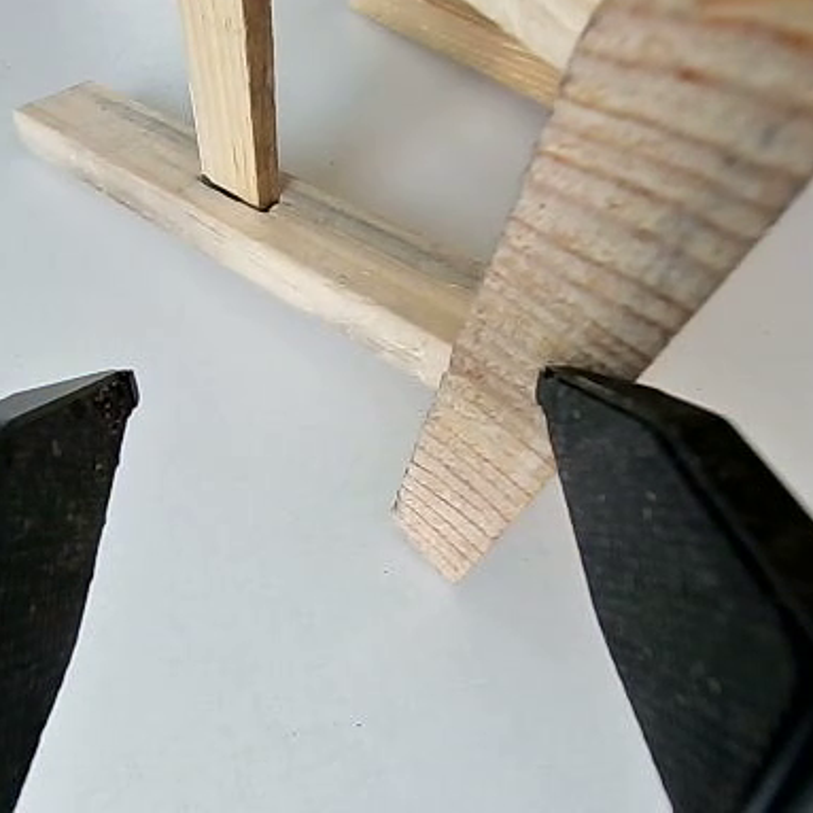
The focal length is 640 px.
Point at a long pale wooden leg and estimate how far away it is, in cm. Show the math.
Pixel: (727, 64)
Edge pixels: (568, 67), (764, 230)
Span in the image = √((764 - 568)² + (230 - 67)²) = 255 px
Real span ≈ 2.8 cm
Distance from the camera = focal length · real span / span in the image = 640 · 2.8 / 255 = 7.0 cm
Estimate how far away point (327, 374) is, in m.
0.196
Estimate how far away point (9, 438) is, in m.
0.068
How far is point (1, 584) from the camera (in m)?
0.065
